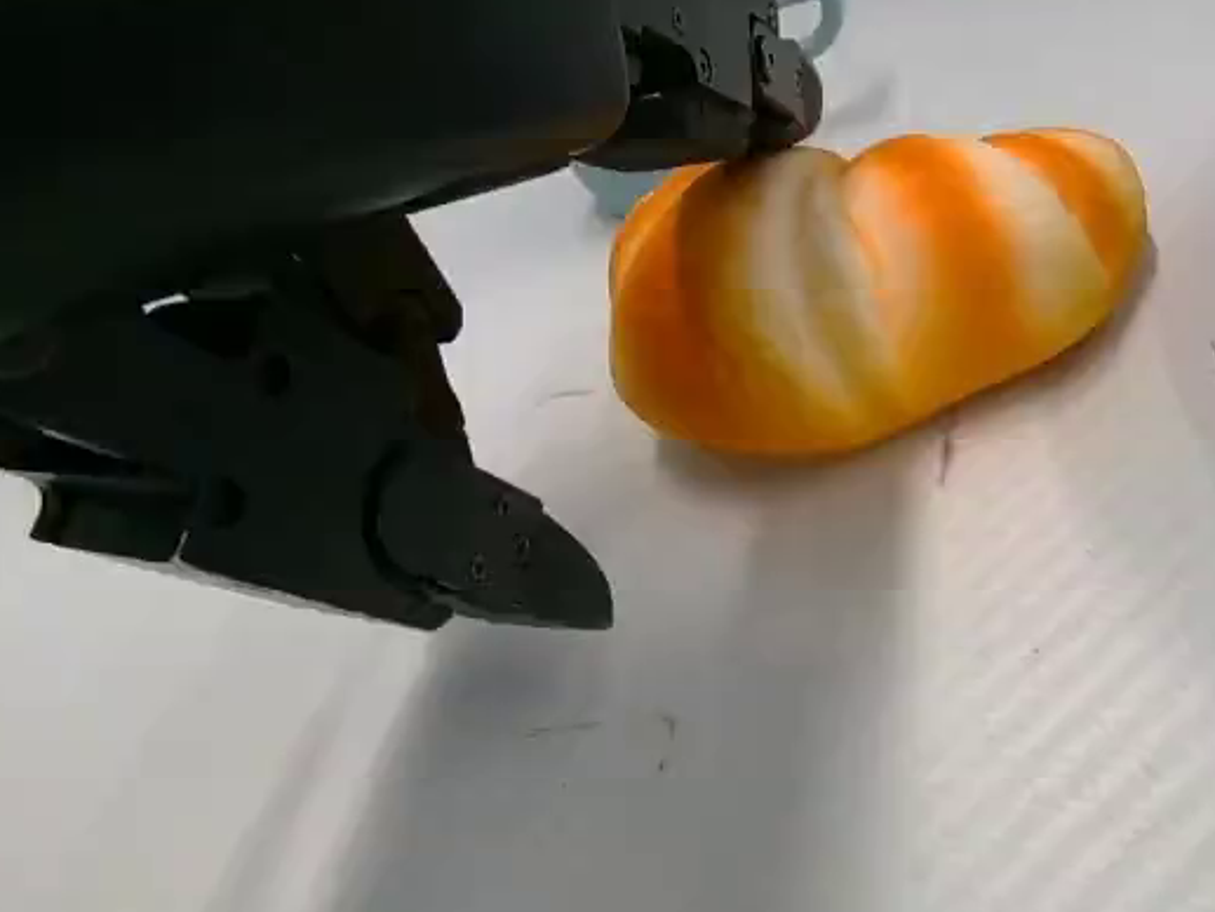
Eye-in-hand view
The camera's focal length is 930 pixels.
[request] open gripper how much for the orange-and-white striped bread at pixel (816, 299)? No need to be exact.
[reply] 5 cm
